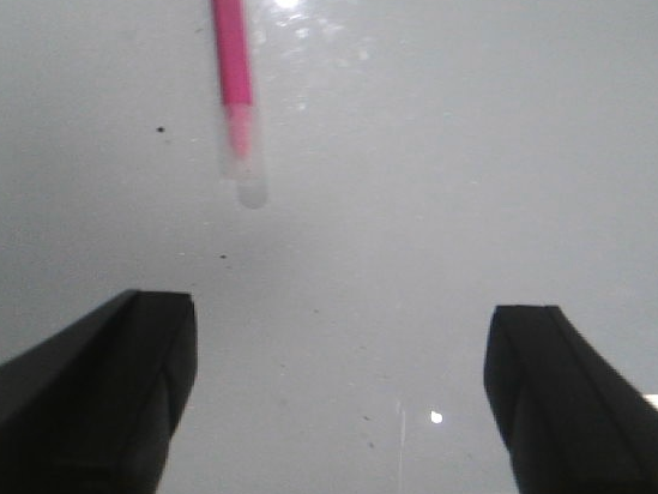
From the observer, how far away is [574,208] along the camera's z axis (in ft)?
0.93

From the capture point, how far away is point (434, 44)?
0.29m

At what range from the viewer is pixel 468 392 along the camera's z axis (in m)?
0.28

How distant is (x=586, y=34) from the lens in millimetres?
290

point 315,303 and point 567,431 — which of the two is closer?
point 567,431

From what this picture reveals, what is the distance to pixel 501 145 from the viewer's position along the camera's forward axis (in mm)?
288

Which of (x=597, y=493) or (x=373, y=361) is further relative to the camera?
(x=373, y=361)

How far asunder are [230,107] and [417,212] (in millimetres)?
109

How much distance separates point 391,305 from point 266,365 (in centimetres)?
6.6

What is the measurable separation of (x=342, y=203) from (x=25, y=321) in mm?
163

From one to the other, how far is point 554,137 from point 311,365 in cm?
16.3

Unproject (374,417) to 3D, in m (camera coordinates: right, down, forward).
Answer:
(0.021, 0.079, 0.280)

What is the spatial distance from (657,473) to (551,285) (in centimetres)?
22.0

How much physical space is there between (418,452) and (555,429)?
0.21m

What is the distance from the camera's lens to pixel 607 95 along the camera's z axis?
286 mm

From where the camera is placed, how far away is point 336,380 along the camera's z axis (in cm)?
28.3

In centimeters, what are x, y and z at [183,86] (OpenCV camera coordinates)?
(-7.5, -8.3, 30.2)

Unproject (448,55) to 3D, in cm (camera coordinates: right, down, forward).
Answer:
(6.1, -9.8, 29.4)

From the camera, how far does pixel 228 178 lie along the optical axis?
0.969 feet

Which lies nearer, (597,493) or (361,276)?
(597,493)

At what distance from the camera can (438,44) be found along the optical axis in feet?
0.97
